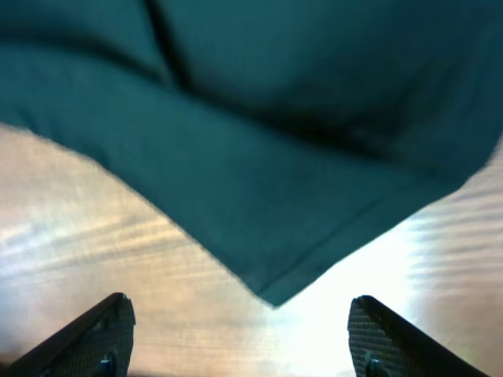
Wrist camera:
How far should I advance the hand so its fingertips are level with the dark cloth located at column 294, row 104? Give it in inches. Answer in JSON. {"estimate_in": 5.3}
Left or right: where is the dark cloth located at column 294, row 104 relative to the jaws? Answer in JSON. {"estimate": "right"}
